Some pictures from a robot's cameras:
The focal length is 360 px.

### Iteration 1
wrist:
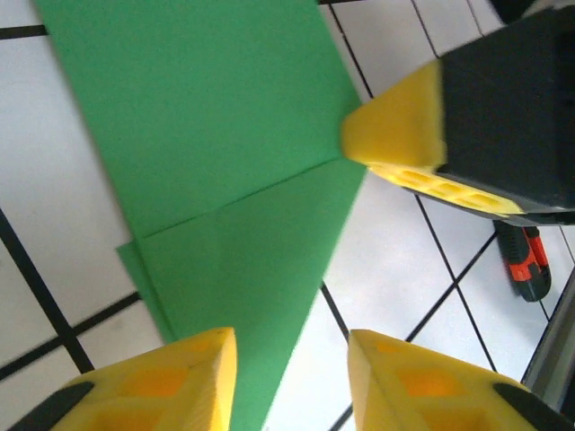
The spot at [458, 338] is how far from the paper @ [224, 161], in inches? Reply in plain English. It's about 7.5 inches.
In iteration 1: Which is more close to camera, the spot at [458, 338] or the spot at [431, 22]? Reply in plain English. Going with the spot at [458, 338].

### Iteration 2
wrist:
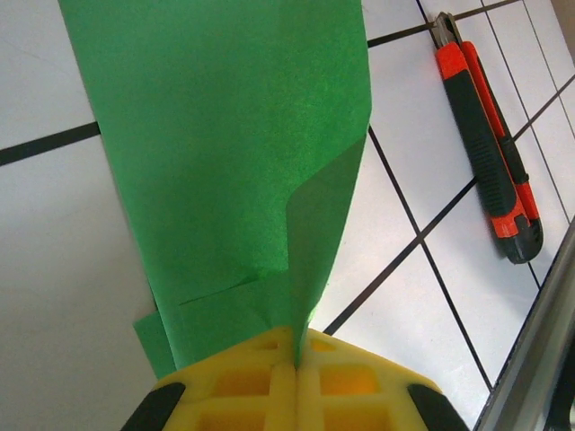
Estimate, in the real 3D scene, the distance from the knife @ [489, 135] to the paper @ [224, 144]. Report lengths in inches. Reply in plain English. Roughly 6.9 inches.
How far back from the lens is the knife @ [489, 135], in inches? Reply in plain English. 8.5 inches.

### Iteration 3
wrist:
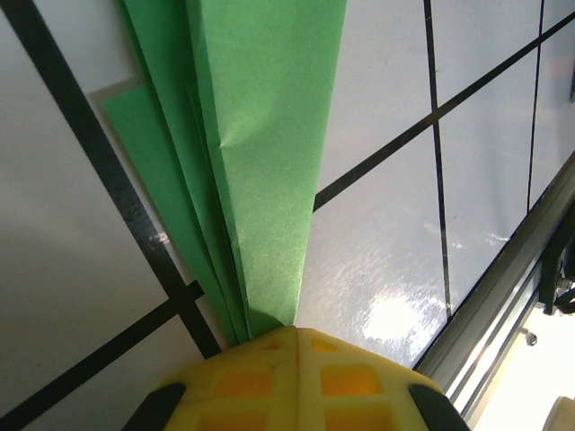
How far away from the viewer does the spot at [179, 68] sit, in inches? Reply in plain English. Looks like 2.3 inches.
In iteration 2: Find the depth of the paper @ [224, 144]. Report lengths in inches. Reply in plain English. 4.8 inches, roughly.
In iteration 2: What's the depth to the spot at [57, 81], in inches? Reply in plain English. Maybe 3.9 inches.
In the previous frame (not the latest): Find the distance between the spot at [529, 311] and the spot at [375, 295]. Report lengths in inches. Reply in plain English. roughly 6.3 inches
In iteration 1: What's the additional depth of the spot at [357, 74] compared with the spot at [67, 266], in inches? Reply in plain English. 4.1 inches more distance.
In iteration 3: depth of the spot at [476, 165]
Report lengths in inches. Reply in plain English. 6.0 inches, roughly.
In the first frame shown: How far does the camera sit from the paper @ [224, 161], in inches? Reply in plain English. I'd estimate 6.0 inches.
